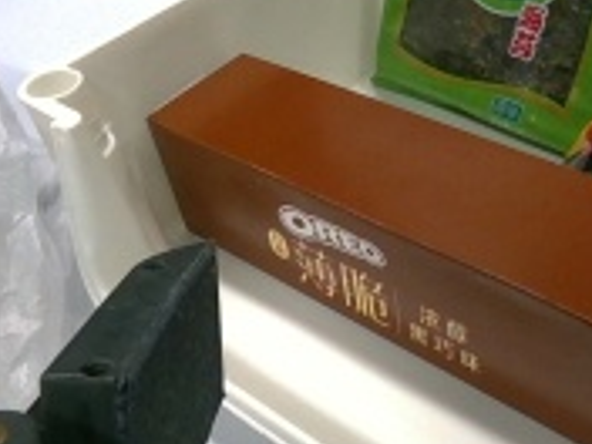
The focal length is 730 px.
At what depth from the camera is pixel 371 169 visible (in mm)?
211

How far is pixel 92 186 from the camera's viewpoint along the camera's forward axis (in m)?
0.219

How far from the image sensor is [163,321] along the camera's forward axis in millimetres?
82

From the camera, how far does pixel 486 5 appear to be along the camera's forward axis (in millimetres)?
279

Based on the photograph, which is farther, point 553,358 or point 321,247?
point 321,247

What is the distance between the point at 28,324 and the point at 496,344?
14.0 cm

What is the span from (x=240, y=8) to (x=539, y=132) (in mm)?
122

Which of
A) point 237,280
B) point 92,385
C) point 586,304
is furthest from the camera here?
point 237,280

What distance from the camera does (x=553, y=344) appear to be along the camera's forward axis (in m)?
0.174

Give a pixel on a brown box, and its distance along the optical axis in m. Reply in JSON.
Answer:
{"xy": [445, 260], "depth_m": 0.183}

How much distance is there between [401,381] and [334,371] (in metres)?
0.021

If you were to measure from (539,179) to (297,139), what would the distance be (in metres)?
0.074

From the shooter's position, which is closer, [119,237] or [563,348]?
[563,348]

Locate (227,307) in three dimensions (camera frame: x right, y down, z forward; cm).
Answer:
(-2.3, 3.0, 25.3)

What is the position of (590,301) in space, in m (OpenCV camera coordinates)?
(0.069, 0.019, 0.165)

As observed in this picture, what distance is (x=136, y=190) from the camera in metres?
0.257

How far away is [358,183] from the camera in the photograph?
0.682ft

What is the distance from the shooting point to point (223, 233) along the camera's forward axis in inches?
10.38
